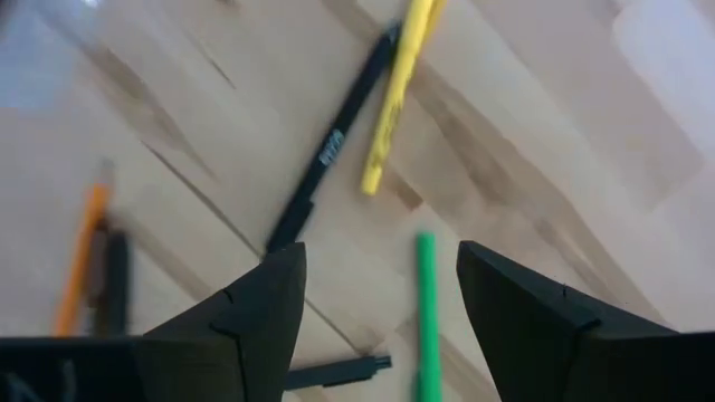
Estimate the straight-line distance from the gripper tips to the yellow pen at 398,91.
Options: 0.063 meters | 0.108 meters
0.108 meters
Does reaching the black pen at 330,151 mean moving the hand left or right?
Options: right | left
left
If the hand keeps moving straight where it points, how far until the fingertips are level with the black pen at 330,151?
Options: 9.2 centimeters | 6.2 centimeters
9.2 centimeters
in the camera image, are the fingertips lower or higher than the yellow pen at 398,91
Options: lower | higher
lower
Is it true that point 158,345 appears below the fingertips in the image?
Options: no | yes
yes
